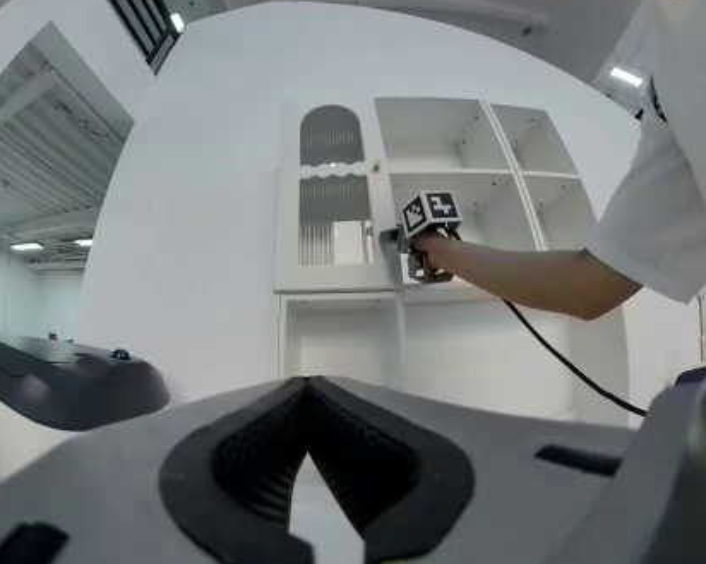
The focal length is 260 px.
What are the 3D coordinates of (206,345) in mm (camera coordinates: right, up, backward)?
(-491, -231, -791)

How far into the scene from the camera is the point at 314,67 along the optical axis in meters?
1.127

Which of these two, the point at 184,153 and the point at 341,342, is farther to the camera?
the point at 184,153

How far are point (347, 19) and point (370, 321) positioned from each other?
1.978 m

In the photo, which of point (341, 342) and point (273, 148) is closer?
point (341, 342)

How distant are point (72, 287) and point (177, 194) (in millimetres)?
4894

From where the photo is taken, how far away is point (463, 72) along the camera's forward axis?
1.150m

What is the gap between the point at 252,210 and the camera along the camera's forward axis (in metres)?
0.907

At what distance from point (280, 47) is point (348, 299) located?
5.444ft

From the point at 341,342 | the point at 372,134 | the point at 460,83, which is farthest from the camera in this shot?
the point at 460,83

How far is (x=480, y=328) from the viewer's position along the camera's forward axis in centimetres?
86.4

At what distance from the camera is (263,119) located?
102.3cm

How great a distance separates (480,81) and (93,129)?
273.4 cm

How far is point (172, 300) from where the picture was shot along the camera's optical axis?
32.23 inches

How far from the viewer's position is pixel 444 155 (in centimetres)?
99.0

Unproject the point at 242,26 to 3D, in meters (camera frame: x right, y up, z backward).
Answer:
(-0.752, 1.937, -1.284)

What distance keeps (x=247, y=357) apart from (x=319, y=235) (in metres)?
0.479

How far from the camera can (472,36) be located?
1271mm

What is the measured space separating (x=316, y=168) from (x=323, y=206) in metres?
0.120

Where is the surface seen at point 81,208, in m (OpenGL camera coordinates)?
(-3.483, 0.879, -2.139)

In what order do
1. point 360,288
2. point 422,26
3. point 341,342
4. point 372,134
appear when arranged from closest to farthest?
point 360,288
point 372,134
point 341,342
point 422,26

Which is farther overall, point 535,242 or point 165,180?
point 165,180

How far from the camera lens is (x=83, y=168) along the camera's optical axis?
152.3cm
